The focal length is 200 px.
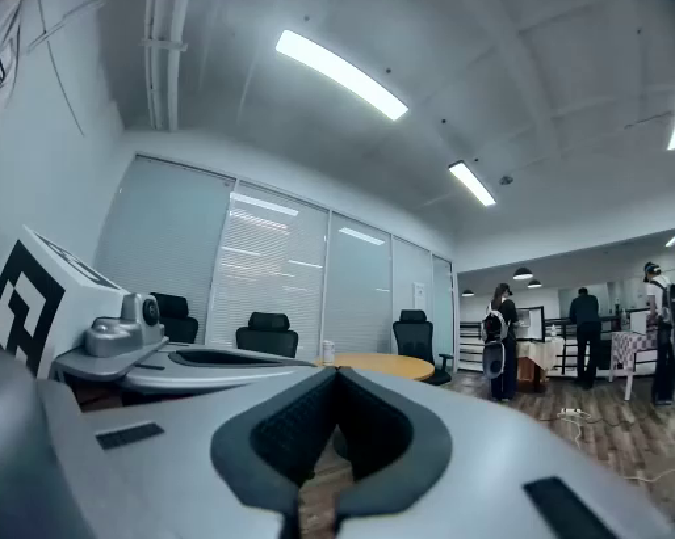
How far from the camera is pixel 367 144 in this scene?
8.885 ft

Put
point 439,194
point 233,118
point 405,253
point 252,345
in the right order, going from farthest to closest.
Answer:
point 439,194
point 405,253
point 233,118
point 252,345

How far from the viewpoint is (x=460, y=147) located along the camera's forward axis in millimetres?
2527

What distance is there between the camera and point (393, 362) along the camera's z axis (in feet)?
5.11

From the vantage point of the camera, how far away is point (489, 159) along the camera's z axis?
2585 mm

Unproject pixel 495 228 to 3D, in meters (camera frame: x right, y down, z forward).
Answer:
(3.197, -0.841, 3.334)

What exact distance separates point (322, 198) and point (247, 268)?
4.142 feet

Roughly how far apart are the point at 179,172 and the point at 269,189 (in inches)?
37.05

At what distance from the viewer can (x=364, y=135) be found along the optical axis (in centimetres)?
255.7

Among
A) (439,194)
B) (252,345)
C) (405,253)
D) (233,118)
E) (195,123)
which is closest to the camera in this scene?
(252,345)

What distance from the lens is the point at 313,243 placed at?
219.1 centimetres

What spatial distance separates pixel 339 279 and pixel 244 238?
111.7 cm

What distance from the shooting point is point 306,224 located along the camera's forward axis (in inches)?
86.35

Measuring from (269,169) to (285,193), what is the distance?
355 mm

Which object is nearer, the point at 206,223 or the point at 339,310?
the point at 206,223

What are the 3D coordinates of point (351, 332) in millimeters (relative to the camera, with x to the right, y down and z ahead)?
(159, 735, 2235)

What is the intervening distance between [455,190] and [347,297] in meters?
3.12

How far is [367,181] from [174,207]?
2.53m

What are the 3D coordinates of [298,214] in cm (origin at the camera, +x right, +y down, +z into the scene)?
(-43.5, -62.1, 216.6)

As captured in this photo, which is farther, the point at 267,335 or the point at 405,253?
the point at 405,253

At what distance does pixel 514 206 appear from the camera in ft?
9.87

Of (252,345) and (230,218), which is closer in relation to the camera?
(252,345)

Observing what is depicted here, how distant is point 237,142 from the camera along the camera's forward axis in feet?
6.25
